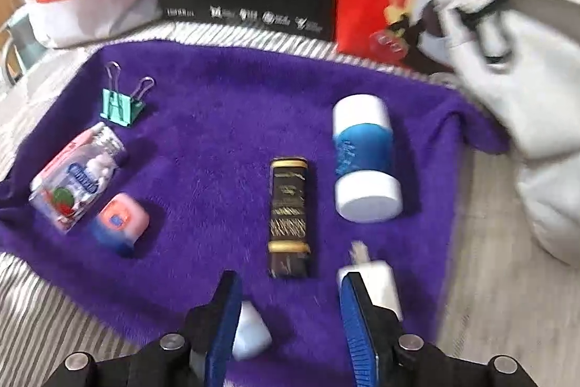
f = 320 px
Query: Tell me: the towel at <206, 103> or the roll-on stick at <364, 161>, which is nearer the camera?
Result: It's the roll-on stick.
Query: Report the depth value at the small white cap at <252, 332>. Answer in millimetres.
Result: Roughly 148 millimetres from the viewpoint.
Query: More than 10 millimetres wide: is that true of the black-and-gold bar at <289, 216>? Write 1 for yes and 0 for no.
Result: 1
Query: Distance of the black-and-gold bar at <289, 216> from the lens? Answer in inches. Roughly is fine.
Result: Around 7 inches.
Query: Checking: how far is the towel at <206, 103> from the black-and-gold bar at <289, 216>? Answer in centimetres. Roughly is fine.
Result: 13 centimetres
